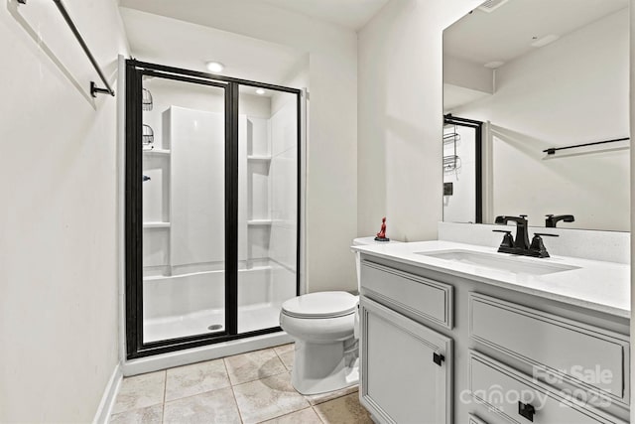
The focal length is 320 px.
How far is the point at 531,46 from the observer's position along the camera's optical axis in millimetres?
1367

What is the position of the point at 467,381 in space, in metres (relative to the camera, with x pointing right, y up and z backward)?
(0.45, -0.51, -0.95)

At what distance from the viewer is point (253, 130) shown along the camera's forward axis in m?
2.61

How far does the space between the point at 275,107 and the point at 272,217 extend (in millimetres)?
915

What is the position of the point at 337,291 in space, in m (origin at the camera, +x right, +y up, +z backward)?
(0.15, -0.58, -2.30)

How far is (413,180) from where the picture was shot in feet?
6.55

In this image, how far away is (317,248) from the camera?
2.39 m

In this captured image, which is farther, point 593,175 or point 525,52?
point 525,52

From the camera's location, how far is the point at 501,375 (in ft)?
2.76

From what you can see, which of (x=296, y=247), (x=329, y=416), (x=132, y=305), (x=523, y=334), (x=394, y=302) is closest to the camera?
(x=523, y=334)

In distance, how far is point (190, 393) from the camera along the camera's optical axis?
67.4 inches

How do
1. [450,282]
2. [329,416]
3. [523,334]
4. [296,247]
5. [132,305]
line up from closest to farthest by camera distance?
[523,334]
[450,282]
[329,416]
[132,305]
[296,247]

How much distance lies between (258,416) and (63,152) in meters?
1.39

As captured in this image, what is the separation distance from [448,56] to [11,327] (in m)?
2.10

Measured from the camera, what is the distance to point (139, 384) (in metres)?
1.80

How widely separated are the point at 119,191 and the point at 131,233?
27 centimetres

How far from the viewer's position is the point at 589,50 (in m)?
1.18

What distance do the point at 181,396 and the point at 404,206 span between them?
5.56 feet

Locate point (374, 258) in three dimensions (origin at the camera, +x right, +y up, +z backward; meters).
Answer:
(0.25, -0.20, -1.37)

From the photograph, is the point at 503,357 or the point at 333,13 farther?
the point at 333,13

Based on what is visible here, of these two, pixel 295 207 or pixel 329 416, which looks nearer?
pixel 329 416

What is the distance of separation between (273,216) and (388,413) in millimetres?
1744

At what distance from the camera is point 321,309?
175 cm
